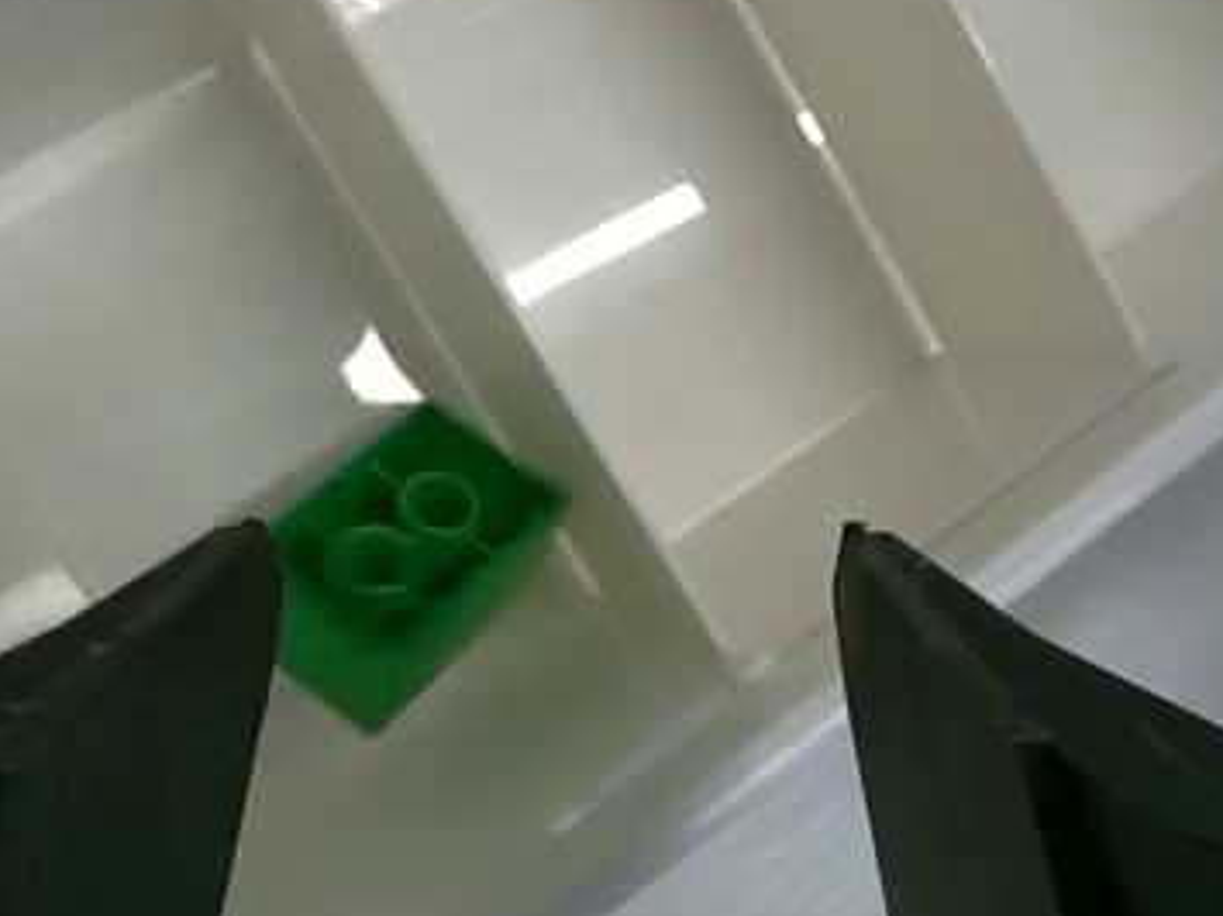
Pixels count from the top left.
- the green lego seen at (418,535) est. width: 3.4 centimeters
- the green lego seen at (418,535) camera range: 20.9 centimeters
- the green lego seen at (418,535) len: 4.7 centimeters
